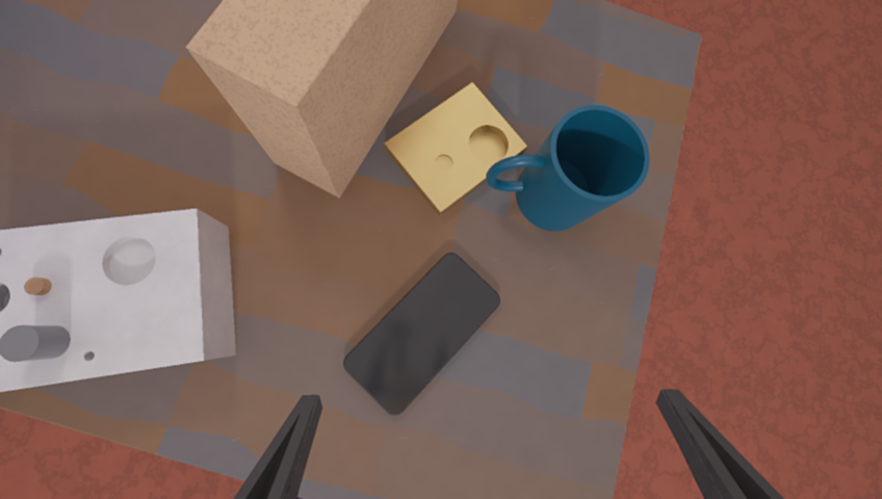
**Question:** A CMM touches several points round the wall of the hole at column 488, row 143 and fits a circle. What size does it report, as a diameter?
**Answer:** 1.6 inches.

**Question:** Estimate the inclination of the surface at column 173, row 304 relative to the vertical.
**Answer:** 90°.

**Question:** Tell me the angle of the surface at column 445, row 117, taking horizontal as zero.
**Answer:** 0°.

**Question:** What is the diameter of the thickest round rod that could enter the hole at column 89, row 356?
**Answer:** 0.3 inches.

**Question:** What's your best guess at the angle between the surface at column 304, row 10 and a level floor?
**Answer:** 0°.

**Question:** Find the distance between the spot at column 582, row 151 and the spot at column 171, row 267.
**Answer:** 14.3 inches.

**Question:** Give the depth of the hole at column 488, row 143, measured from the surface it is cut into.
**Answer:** 0.5 inches.

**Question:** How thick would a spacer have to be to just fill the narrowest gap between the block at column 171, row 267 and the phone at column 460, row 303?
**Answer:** 3.7 inches.

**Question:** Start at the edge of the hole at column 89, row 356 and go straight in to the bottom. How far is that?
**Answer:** 0.2 inches.

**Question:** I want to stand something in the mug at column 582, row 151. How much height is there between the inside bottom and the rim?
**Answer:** 3.7 inches.

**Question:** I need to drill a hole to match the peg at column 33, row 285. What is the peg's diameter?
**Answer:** 0.5 inches.

